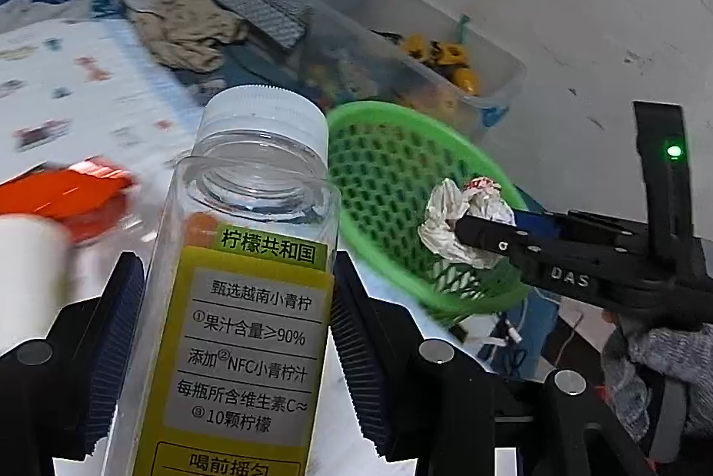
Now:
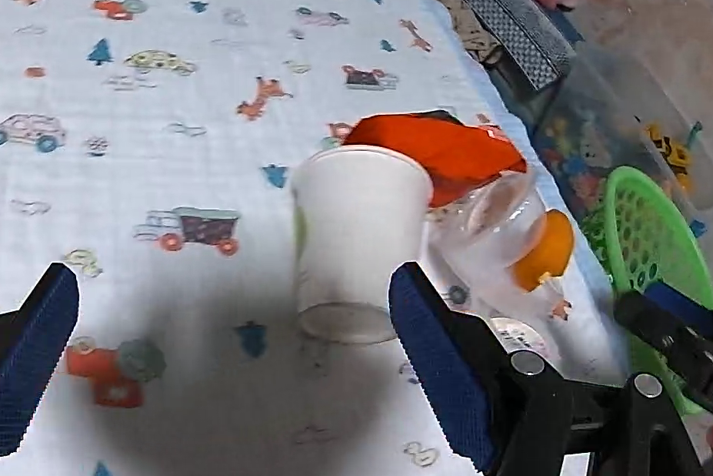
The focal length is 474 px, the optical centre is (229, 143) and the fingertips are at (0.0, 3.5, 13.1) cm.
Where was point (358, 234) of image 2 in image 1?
out of view
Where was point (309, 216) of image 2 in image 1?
out of view
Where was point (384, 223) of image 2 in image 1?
[9, 280]
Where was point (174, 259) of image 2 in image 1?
out of view
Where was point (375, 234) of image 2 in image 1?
[3, 291]
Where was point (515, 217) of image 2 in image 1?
[135, 229]
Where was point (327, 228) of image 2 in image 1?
out of view
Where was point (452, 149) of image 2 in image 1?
[62, 194]
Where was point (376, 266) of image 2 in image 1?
[8, 317]
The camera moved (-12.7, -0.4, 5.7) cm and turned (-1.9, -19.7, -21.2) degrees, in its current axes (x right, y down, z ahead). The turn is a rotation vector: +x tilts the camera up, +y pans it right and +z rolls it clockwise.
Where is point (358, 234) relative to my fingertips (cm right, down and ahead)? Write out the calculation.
In image 1: out of view, so can't triangulate
Depth by eye ≈ 20.9 cm
Right of the camera ≈ 5.9 cm
Down from the camera ≈ 4.2 cm
From the fingertips = (right, down, depth) - fingertips = (5.9, 4.2, 20.9) - (0.0, 3.5, 13.1) = (5.9, 0.7, 7.8) cm
Between the fingers? no
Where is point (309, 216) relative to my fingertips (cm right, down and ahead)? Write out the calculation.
In image 1: out of view, so can't triangulate
Depth by eye ≈ 23.0 cm
Right of the camera = (x - centre x) · depth / focal length = (309 - 229) · 23.0 / 474 = 3.9 cm
Down from the camera = (y - centre y) · depth / focal length = (216 - 143) · 23.0 / 474 = 3.5 cm
From the fingertips = (right, down, depth) - fingertips = (3.9, 3.5, 23.0) - (0.0, 3.5, 13.1) = (3.9, 0.0, 9.9) cm
Between the fingers? no
